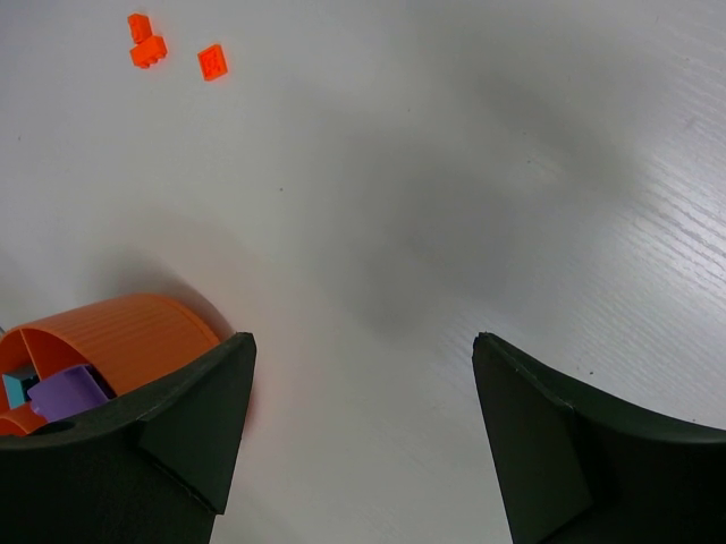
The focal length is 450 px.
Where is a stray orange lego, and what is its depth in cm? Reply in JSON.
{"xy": [212, 62], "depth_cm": 26.7}
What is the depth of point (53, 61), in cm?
32.6
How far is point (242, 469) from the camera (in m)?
0.348
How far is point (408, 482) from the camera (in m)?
0.283
